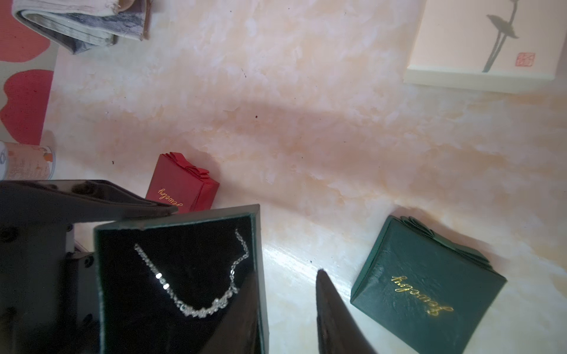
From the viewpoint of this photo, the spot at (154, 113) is 32.0 centimetres away.
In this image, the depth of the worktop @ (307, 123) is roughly 22.7 centimetres.
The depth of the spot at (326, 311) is 7.6 centimetres.
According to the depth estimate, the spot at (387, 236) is 17.6 centimetres from the camera.
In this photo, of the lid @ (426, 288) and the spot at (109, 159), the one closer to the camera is the lid @ (426, 288).
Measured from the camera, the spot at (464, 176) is 17.3 centimetres away.
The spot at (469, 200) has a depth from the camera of 17.1 centimetres.
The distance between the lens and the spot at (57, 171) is 42.0 centimetres.
